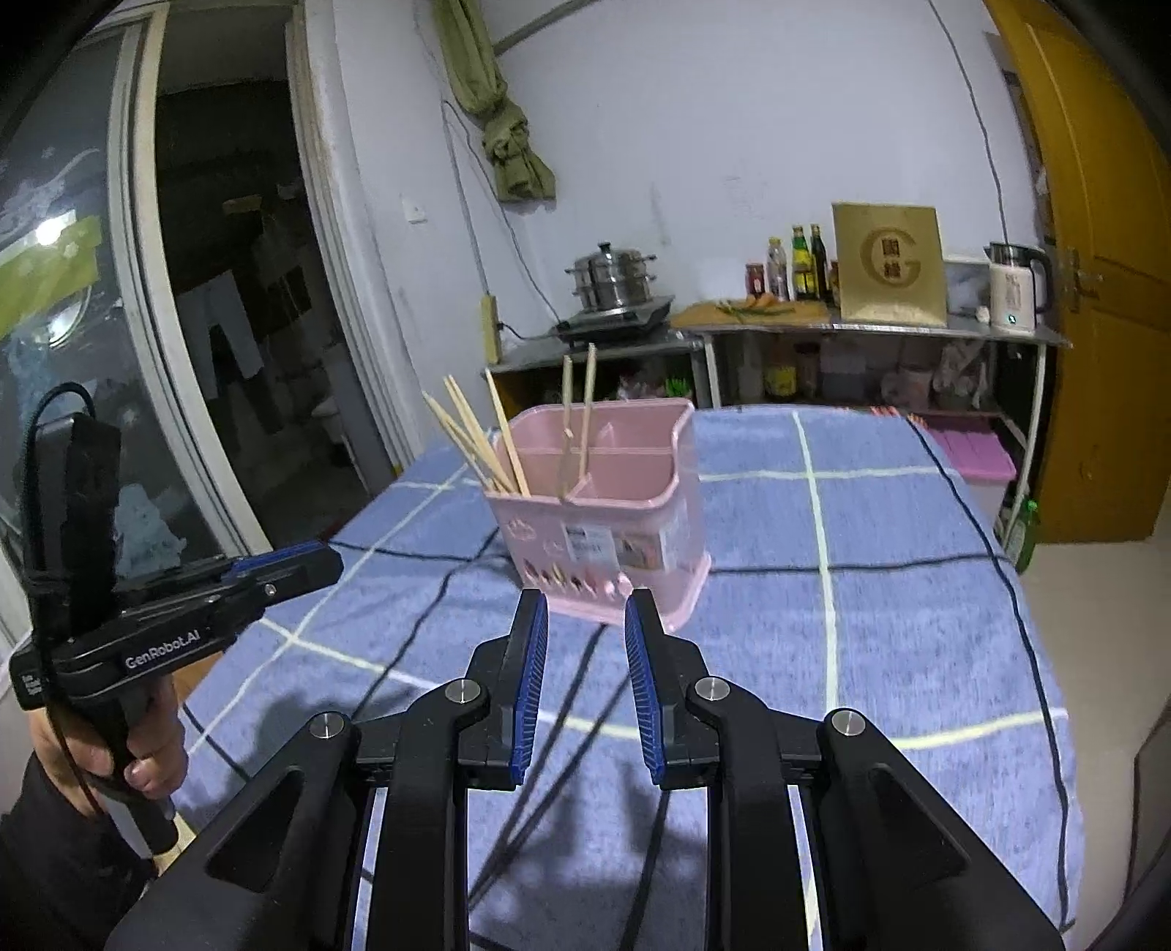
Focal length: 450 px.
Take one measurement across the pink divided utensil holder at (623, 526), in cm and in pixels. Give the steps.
Actual span ≈ 17.0 cm
Edges: (591, 409), (603, 622)
Apparent span = √((603 - 591)² + (622 - 409)²) = 213 px
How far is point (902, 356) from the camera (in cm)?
119.0
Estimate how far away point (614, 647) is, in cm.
31.1
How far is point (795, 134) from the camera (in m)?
1.016
